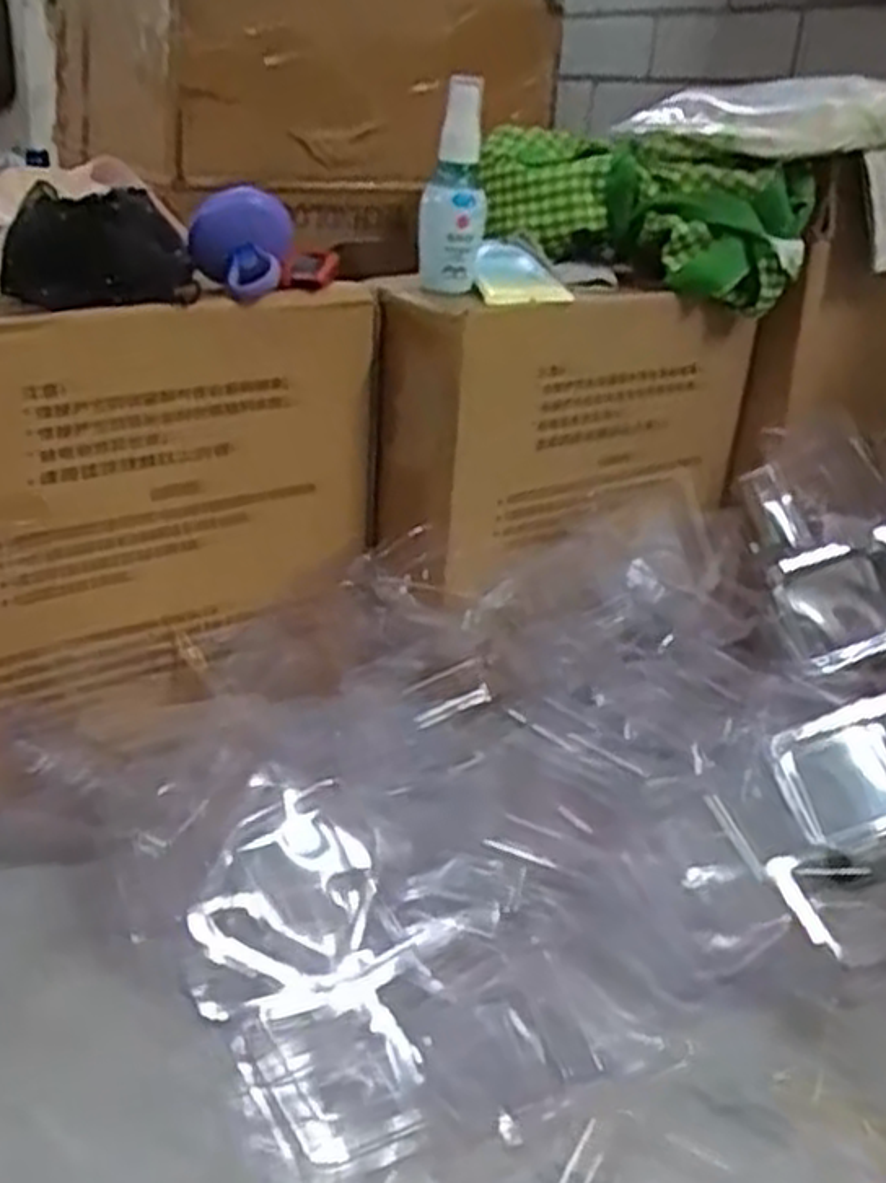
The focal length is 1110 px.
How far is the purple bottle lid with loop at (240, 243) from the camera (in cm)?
62.5
